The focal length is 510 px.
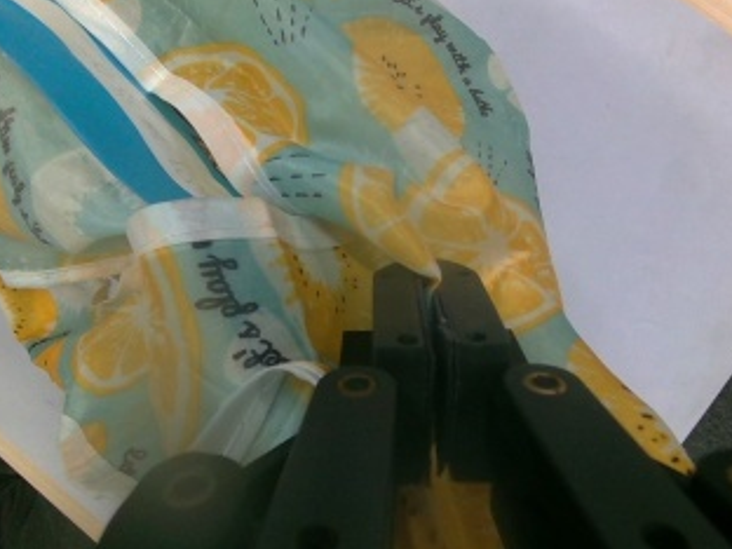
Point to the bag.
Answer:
(268,177)

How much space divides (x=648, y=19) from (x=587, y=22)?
40mm

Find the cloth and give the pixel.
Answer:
(456, 219)

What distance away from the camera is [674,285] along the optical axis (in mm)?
317

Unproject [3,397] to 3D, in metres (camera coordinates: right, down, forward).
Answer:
(-0.239, 0.081, 0.339)

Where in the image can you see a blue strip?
(80,97)

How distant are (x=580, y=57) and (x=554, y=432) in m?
0.334

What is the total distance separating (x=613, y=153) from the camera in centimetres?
32.4

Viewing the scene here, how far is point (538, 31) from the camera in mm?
331

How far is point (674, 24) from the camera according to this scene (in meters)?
0.326

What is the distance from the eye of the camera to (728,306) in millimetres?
314

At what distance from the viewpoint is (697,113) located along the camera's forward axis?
0.321 meters

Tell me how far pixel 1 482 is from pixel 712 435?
1119mm

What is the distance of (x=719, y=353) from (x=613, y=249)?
91 millimetres

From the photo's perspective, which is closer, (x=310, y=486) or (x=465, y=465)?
(x=310, y=486)

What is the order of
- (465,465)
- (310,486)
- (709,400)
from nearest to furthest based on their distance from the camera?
1. (310,486)
2. (465,465)
3. (709,400)

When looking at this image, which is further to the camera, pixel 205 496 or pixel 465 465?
pixel 465 465

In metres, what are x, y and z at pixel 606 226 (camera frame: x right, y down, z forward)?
(0.154, -0.031, 0.322)

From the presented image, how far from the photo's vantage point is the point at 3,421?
0.338 m

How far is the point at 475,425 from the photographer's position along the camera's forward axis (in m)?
0.081
